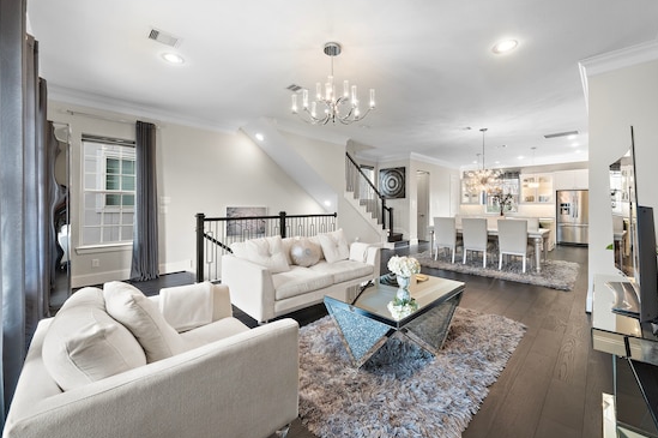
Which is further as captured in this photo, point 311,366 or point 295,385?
point 311,366

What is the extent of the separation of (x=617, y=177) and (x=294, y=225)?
542cm

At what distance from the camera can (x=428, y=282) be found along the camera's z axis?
9.26 ft

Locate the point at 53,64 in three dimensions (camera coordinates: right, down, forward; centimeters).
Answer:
(-304, -172, 329)

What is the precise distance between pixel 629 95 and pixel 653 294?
2613 millimetres

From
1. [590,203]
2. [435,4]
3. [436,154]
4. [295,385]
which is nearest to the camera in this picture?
[295,385]

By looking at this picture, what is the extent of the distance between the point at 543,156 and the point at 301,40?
8480 millimetres

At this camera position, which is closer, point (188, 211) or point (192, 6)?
point (192, 6)

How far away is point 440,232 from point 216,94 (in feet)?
15.4

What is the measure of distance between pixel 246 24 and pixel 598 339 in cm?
305

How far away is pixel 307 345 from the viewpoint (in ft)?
7.99

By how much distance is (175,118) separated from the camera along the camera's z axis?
5027 mm

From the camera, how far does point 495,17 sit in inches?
86.2

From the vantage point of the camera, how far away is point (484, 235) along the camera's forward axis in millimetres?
5114

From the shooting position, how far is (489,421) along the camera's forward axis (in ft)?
5.27

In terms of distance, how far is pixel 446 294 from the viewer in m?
2.40

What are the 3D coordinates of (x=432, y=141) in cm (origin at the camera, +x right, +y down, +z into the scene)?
(242, -182, 646)

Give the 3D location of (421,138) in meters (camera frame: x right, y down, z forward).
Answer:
(2.09, -1.81, 6.25)

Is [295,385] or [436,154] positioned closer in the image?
[295,385]

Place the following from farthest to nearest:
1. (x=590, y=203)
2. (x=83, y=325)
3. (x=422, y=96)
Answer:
(x=422, y=96)
(x=590, y=203)
(x=83, y=325)

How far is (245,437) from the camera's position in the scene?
1266 millimetres

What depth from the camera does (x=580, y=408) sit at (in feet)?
5.49

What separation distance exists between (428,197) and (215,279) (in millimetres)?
6584
